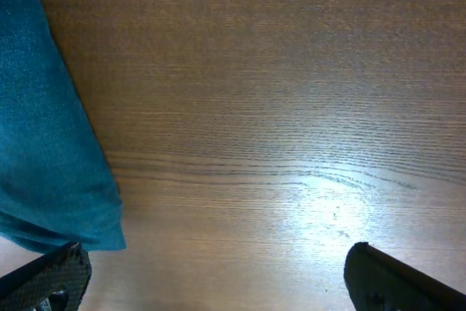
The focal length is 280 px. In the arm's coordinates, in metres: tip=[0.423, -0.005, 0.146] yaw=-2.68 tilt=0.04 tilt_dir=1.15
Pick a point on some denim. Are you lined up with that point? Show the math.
Denim: at (29, 186)
Spot straight below the gripper: (222, 115)
Error right in the image ~ -0.152 m
Error up in the image ~ -0.045 m
Image right, in the arm's axes = (cos(yaw), sin(yaw)) = (cos(-2.68), sin(-2.68)) = (-0.895, -0.445)
Image up, in the arm's axes = (-sin(yaw), cos(yaw)) = (0.445, -0.895)
Move = error right * image right + error up * image up = -0.152 * (-0.895, -0.445) + (-0.045) * (0.445, -0.895) = (0.116, 0.108) m
New position = tip + move = (0.423, -0.005) + (0.116, 0.108) = (0.539, 0.103) m
Length of the move = sqrt(0.116**2 + 0.108**2) = 0.158 m
Lined up (within 0.02 m)? 0.158 >= 0.02, so no
